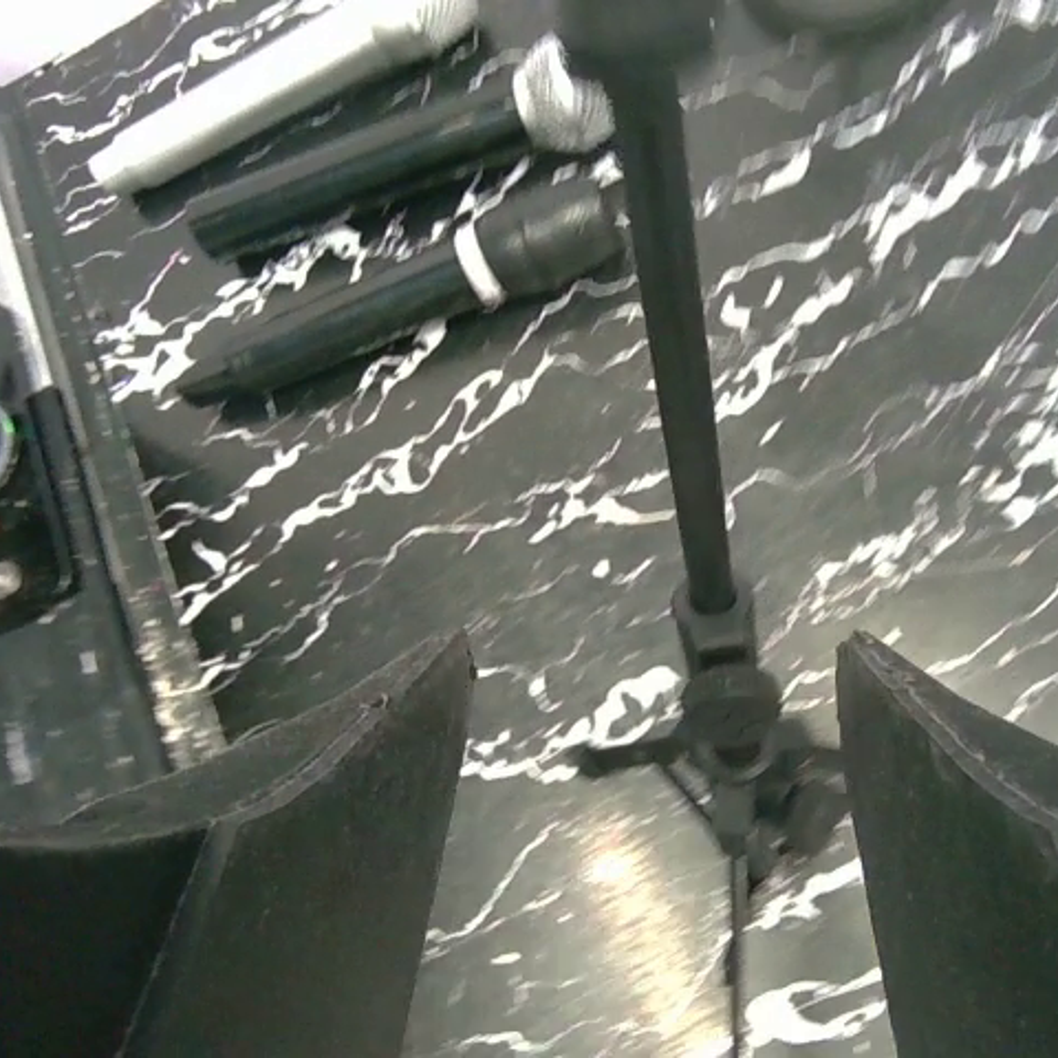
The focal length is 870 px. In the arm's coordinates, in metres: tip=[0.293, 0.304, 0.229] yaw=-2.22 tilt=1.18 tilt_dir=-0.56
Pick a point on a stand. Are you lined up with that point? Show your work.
Stand: pixel (662, 34)
Where the gripper would land if lowered vertically: (696, 687)
Offset right in the picture ≈ 0.014 m (measured in the arm's xy plane; from this camera angle, the point appears left of the landing spot)
Offset up in the picture ≈ 0.067 m
Picture right, in the arm's axes = (cos(yaw), sin(yaw)) = (cos(-2.22), sin(-2.22)) = (-0.605, -0.797)
Picture up, in the arm's axes = (-sin(yaw), cos(yaw)) = (0.797, -0.605)
Move = offset right · picture right + offset up · picture up = 0.014 · (-0.605, -0.797) + 0.067 · (0.797, -0.605) = (0.045, -0.052) m
Target = tip + move = (0.293, 0.304) + (0.045, -0.052) = (0.338, 0.252) m
Length of the move = √(0.045² + (-0.052)²) = 0.069 m
Lined up (within 0.02 m)? 0.069 ≥ 0.02, so no
